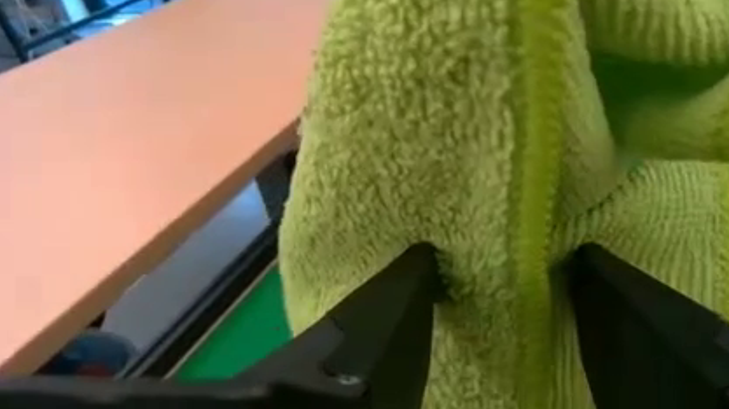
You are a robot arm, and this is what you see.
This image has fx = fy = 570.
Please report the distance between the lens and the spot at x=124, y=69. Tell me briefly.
In camera coordinates, the spot at x=124, y=69 has a depth of 43.4 in.
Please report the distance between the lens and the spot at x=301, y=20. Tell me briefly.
In camera coordinates, the spot at x=301, y=20 has a depth of 46.8 in.
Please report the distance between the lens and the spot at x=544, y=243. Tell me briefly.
In camera coordinates, the spot at x=544, y=243 has a depth of 3.6 in.
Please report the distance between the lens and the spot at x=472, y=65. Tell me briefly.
In camera coordinates, the spot at x=472, y=65 has a depth of 3.3 in.
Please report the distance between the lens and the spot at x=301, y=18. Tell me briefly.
In camera coordinates, the spot at x=301, y=18 has a depth of 47.3 in.
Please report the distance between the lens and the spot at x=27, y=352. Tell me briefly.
In camera coordinates, the spot at x=27, y=352 has a depth of 19.8 in.
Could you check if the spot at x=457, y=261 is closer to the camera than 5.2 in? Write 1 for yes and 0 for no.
1
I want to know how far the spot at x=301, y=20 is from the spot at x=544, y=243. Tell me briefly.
The spot at x=301, y=20 and the spot at x=544, y=243 are 46.3 in apart.
